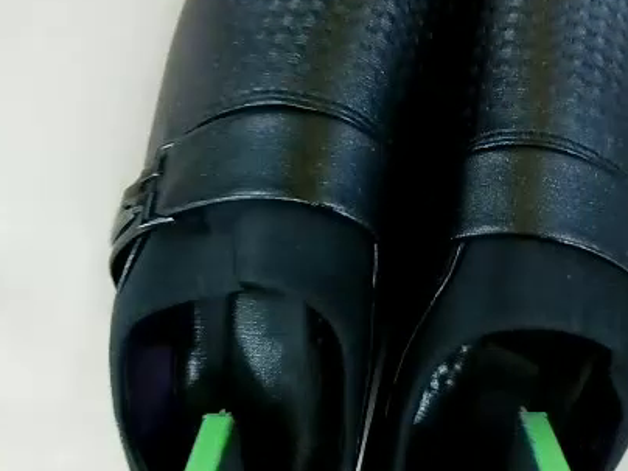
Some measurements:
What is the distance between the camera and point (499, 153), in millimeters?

114 mm from the camera.

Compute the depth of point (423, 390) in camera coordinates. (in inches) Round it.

That's 4 in.

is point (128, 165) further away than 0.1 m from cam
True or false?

True

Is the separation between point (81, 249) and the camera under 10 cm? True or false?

False

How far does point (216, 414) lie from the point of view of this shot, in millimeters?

Roughly 122 mm.

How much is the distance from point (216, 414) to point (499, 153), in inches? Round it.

They're about 3 in apart.

